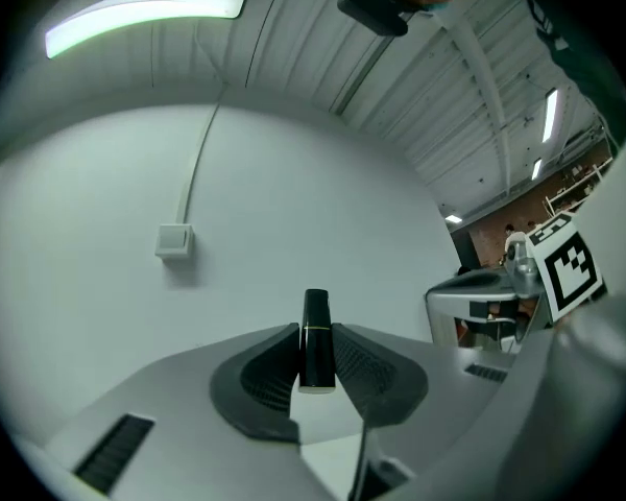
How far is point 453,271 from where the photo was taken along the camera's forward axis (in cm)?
100.0

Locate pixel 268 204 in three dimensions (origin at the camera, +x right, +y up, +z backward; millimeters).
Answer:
(-150, 157, -509)

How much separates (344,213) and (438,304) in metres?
0.547

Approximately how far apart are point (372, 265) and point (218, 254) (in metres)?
0.549

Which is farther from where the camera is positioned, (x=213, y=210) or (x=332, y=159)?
(x=332, y=159)

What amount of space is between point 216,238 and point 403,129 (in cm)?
198.1

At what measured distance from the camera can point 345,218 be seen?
64.1 cm

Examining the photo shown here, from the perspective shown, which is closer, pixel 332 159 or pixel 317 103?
pixel 332 159

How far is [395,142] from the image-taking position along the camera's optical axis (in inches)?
57.53

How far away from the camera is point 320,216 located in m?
0.586

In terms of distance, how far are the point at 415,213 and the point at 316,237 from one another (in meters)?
0.878

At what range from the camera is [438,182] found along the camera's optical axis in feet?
7.316

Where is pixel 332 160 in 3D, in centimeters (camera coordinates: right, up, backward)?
(10.3, 48.3, -76.9)

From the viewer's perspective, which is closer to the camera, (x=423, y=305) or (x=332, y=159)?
(x=423, y=305)

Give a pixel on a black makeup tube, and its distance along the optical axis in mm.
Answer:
(314, 312), 121 mm

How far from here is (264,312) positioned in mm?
387

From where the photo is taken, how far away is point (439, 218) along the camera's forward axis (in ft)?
4.057

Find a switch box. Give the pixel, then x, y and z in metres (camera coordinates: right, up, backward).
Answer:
(174, 239), at (-0.334, 0.026, -0.308)

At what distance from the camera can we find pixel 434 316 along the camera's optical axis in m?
0.633
